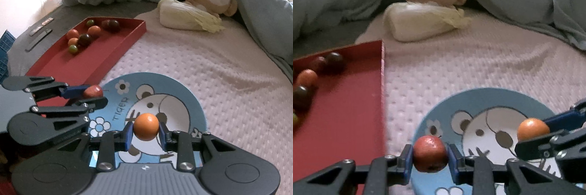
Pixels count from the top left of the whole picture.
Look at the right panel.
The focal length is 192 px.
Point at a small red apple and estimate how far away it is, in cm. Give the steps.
Position in the image: (429, 153)
Endpoints: (430, 135), (430, 172)
Apparent size = 172 - 135 = 37 px
Real size ≈ 2.9 cm
Distance from the camera = focal length × real size / apparent size = 192 × 2.9 / 37 = 15.0 cm
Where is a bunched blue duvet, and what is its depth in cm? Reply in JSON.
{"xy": [296, 7], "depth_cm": 35.7}
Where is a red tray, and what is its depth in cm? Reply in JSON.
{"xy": [328, 139], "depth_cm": 21.8}
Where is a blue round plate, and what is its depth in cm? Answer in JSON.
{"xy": [488, 98], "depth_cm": 25.1}
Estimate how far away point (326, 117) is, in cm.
24.5
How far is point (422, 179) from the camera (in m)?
0.175
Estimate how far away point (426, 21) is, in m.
0.369
